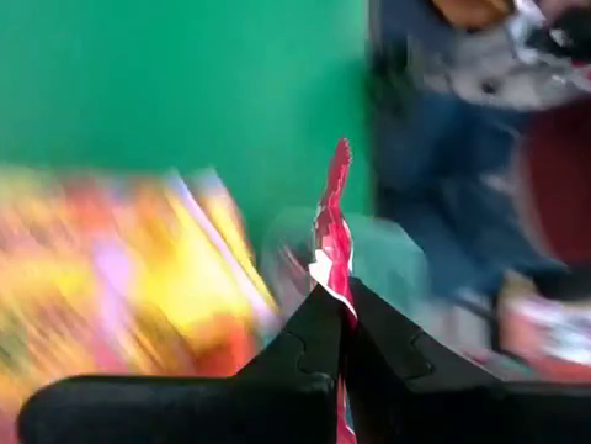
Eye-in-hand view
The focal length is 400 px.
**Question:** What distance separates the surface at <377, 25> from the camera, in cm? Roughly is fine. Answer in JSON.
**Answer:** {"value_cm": 42}

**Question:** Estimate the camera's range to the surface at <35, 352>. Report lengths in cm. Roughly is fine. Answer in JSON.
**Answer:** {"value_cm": 18}

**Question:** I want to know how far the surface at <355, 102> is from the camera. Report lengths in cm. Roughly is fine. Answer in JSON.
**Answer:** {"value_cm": 39}

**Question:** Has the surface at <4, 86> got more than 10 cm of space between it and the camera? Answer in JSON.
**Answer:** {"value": true}

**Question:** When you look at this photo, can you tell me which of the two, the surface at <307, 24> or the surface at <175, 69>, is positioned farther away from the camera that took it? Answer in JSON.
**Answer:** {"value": "surface at <307, 24>"}

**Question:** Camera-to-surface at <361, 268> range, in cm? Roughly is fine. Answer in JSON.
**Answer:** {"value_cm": 35}

